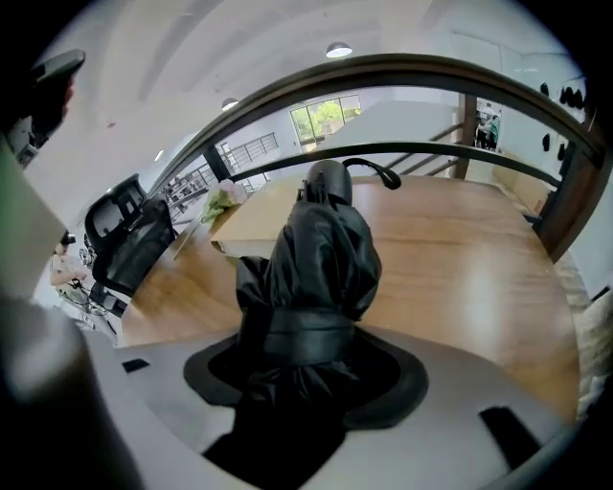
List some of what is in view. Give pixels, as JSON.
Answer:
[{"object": "folded black umbrella", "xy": [321, 258]}]

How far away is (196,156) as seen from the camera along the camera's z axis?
49.5cm

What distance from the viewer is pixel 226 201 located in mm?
412

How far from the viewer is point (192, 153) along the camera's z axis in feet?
1.55

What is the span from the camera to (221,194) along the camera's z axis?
0.40 meters

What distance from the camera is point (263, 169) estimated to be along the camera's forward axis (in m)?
0.51

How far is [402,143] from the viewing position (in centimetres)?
28.3
